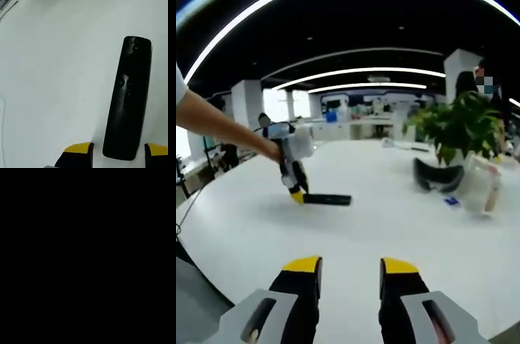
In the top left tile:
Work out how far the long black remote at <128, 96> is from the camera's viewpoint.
~12.0 cm.

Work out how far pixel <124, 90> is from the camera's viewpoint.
~12.3 cm.

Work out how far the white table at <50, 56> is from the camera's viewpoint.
~18.7 cm.

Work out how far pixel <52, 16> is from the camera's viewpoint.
~22.3 cm.

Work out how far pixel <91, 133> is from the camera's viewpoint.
~13.5 cm.

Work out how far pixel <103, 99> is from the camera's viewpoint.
~14.1 cm.

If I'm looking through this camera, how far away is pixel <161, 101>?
~11.6 cm.

